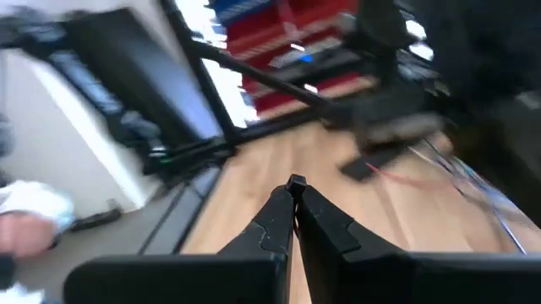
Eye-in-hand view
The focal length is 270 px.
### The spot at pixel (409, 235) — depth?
25.7 centimeters

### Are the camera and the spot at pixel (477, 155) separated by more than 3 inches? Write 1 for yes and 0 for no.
1

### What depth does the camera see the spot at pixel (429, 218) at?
26.6 centimeters

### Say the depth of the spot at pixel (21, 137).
214.6 centimeters

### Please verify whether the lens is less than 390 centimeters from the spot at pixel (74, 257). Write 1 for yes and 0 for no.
1

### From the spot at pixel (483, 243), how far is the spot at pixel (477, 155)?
10.9 centimeters

